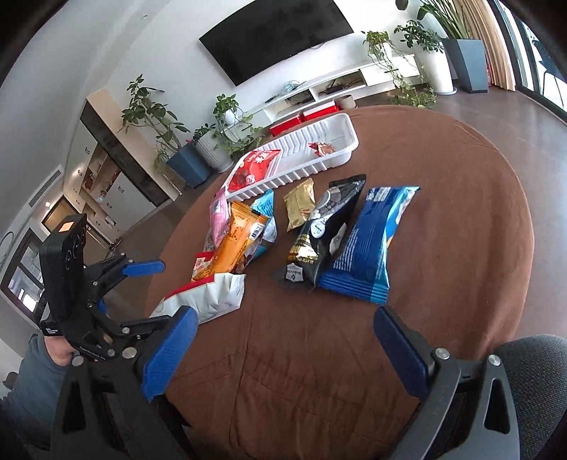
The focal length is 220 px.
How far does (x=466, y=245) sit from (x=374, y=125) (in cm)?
29.6

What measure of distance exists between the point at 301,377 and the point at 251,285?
119mm

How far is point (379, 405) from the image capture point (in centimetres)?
10.0

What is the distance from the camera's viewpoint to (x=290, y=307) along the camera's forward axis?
18.9 centimetres

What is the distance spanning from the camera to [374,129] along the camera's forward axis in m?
0.32

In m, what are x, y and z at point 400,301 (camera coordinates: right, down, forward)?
(0.085, 0.041, 0.140)

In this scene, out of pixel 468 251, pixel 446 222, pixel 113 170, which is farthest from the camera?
pixel 113 170

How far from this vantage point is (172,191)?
9.120ft

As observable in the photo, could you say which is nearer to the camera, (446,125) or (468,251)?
(468,251)

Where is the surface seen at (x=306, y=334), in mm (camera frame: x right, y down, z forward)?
(17, 71, 164)

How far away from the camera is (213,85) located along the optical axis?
1.75m

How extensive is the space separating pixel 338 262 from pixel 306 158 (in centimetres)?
26.3

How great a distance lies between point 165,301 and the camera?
0.775 ft

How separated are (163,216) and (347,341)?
122.06 inches

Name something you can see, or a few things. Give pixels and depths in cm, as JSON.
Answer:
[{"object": "white-and-red bag", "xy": [213, 297], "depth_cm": 21.6}, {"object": "red chocolate pack", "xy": [253, 170], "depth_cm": 38.2}, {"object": "blue bag", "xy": [369, 240], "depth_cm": 16.0}, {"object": "brown cloth", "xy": [461, 212], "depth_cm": 14.9}, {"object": "gold packet", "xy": [301, 203], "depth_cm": 24.9}, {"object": "white tray", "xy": [340, 159], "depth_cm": 28.6}]

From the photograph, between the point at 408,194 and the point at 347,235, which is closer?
the point at 408,194

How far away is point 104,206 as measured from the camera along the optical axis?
10.369ft

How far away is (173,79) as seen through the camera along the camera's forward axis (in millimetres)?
1669
